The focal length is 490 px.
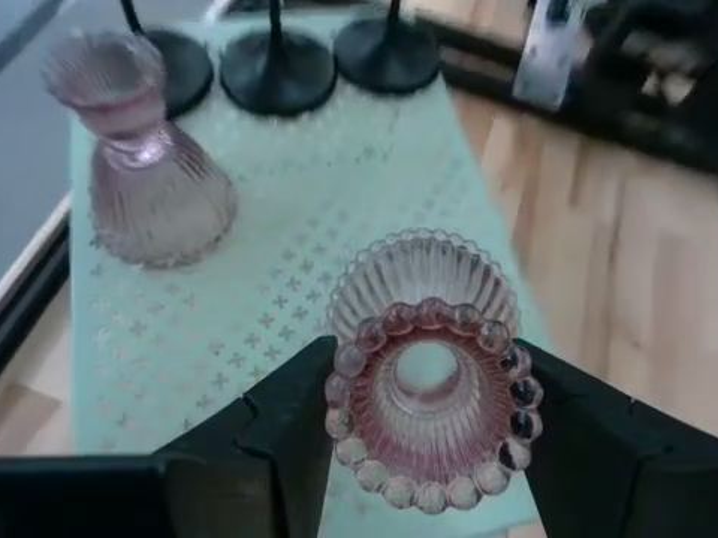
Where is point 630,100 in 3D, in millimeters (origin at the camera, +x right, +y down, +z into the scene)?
(275, -171, 478)

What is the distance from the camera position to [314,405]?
79mm

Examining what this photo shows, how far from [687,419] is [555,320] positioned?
0.125 metres

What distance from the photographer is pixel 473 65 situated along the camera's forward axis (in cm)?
50.4

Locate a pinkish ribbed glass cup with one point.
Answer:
[422, 372]

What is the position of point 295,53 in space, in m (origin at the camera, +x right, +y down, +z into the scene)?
(-0.037, -0.125, 0.283)

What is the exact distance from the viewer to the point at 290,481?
68 millimetres

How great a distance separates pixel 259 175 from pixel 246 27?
114 millimetres

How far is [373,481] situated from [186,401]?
15.2 centimetres

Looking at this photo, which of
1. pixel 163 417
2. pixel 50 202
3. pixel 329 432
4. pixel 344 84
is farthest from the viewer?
pixel 50 202

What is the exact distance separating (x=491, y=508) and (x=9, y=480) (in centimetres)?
20.4

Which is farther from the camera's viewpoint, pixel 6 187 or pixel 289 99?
pixel 6 187

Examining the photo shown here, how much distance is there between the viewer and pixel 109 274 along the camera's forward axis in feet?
0.768

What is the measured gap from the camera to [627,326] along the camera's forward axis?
399mm

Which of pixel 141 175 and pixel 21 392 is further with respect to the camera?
pixel 21 392

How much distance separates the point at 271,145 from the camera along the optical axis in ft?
0.899

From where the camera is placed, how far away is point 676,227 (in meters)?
0.450

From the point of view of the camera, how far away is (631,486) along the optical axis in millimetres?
59
